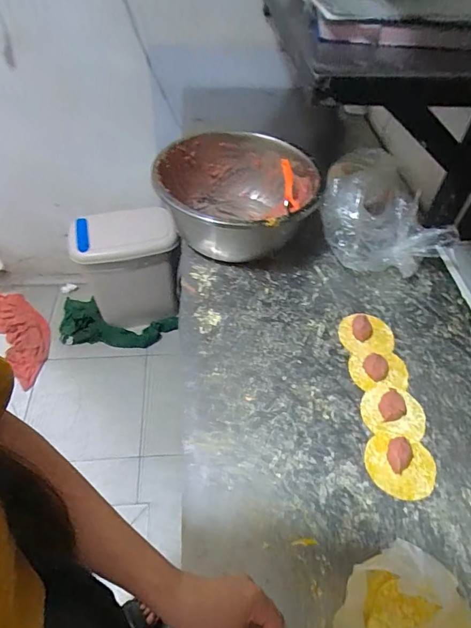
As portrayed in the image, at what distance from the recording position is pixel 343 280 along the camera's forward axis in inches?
28.17

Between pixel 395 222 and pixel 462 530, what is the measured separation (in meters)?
0.485

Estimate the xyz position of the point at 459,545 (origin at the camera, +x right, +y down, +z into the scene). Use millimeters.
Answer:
(250, 259, 454)

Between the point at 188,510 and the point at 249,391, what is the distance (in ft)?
0.565

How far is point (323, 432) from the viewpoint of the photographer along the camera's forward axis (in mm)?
532

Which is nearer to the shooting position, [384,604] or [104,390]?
[384,604]

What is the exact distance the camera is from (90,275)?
157.1 cm

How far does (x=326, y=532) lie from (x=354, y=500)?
0.168ft

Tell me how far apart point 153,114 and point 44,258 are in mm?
711

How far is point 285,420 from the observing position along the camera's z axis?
0.540 m

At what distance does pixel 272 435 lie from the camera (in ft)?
1.728

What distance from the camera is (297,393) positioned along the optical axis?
569 mm

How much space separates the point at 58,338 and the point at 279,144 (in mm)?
1171

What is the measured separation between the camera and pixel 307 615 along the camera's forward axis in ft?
1.345

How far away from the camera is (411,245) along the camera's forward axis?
0.687 metres

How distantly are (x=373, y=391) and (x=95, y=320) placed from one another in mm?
1257

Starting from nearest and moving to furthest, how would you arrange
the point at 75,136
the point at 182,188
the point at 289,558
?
the point at 289,558 → the point at 182,188 → the point at 75,136

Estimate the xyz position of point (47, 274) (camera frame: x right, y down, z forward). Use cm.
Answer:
(-77.0, -16.1, 166.3)

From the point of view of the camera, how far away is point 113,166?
1.396 m

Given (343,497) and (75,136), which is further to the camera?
(75,136)

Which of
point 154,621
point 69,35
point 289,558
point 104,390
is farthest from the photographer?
point 104,390

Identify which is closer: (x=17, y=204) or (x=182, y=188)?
(x=182, y=188)

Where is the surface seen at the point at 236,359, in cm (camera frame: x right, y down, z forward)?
(0.2, 6.7, 60.2)
